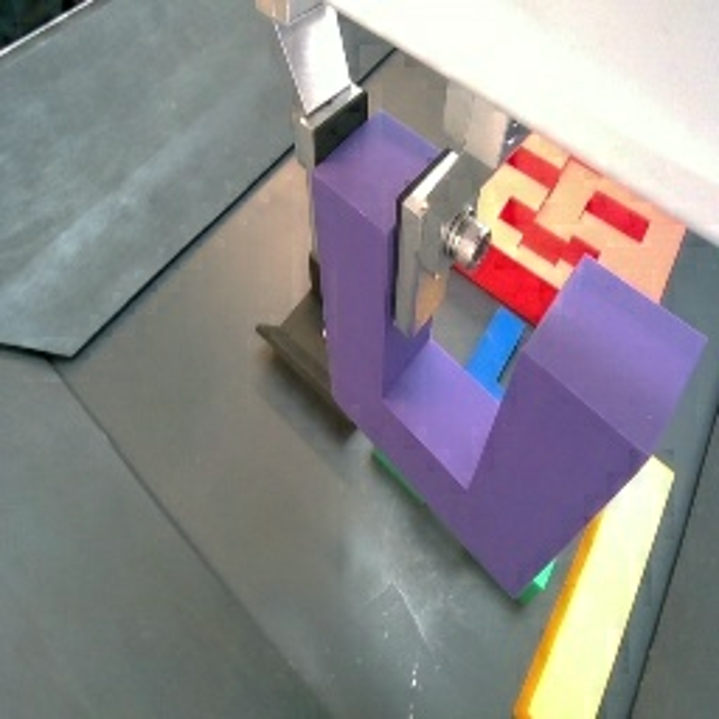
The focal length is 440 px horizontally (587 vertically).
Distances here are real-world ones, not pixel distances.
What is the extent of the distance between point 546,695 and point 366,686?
0.13 metres

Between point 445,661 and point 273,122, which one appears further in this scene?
point 273,122

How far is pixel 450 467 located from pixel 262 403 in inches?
12.03

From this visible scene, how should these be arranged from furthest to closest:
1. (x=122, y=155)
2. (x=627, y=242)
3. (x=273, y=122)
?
(x=273, y=122) → (x=122, y=155) → (x=627, y=242)

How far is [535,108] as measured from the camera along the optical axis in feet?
0.23

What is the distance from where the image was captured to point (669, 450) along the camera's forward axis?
419mm

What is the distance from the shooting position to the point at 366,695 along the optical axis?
1.101ft

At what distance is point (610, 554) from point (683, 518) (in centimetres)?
10.7

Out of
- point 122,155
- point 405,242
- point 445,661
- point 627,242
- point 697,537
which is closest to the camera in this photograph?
point 405,242

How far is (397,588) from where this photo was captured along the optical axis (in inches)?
14.48

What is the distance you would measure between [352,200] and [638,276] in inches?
16.78

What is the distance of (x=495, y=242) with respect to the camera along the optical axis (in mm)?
455

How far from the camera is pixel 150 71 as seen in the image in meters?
0.50

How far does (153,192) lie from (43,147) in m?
0.11

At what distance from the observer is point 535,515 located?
0.446 feet

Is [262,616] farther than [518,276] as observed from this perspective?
No

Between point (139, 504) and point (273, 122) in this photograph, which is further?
point (273, 122)

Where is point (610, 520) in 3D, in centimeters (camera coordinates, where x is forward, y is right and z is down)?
(35.5, 21.2, 9.9)

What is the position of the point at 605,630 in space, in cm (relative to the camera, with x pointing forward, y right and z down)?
(32.1, 18.8, 15.1)

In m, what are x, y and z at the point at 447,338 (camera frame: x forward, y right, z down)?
(0.471, 0.103, -0.017)

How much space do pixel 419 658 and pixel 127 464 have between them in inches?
11.55

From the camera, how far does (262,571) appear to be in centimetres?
37.3

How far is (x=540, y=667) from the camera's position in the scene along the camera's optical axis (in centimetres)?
32.1
